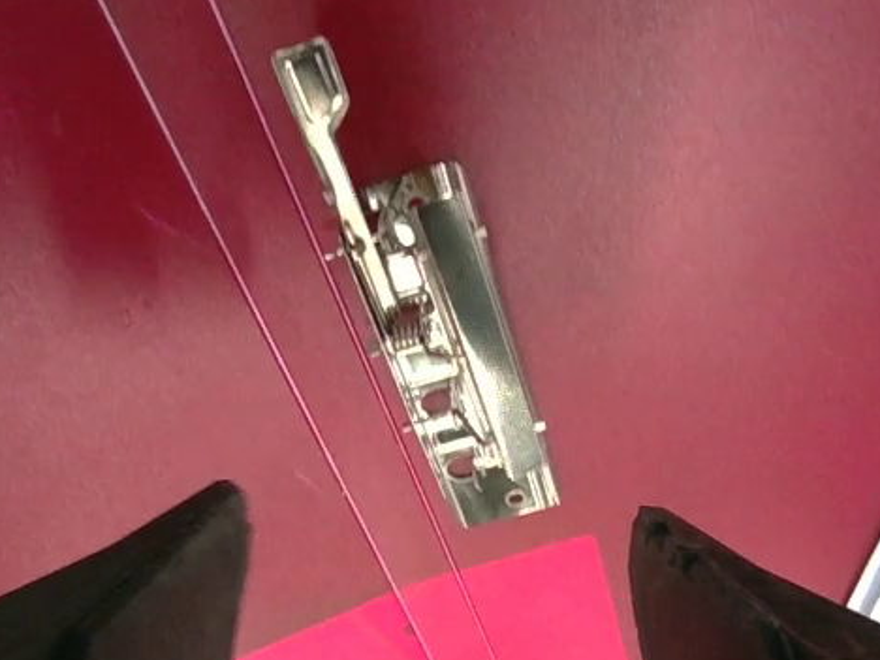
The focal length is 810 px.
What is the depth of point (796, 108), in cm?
17.1
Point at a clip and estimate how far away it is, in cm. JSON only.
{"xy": [440, 343], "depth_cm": 19.4}
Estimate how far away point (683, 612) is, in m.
0.115
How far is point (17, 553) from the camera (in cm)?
21.8
